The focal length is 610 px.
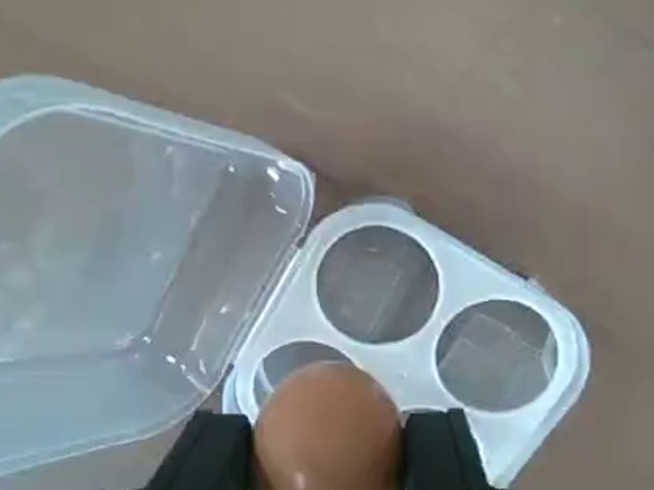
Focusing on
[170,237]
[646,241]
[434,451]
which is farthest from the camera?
[646,241]

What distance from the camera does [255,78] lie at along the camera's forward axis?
21.8 centimetres

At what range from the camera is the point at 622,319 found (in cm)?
21.9

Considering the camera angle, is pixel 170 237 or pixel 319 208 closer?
pixel 170 237

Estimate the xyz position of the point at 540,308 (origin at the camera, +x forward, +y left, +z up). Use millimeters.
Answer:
(192, -70, -21)

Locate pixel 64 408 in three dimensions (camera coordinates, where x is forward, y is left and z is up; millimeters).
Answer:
(177, 75, -47)

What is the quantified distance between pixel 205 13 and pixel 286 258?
0.301ft

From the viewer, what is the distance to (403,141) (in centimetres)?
21.5

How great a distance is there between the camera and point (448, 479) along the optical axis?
10.9 centimetres

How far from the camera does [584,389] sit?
0.23m

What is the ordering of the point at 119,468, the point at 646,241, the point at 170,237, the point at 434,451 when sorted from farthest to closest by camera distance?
the point at 119,468 > the point at 646,241 > the point at 170,237 > the point at 434,451

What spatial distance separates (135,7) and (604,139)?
172mm

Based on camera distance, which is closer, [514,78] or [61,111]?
[61,111]

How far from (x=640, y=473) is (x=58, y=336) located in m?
0.22

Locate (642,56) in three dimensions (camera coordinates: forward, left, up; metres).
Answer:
(0.198, -0.108, 0.064)

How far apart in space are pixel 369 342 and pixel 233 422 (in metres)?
0.08

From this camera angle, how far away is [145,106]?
5.53 inches

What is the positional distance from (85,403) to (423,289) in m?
0.11

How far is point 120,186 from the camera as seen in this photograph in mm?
158

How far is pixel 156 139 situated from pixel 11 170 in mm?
36

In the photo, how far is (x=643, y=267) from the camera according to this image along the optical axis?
0.21 metres

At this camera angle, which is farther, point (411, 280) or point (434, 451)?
point (411, 280)

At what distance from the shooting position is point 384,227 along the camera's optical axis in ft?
0.64
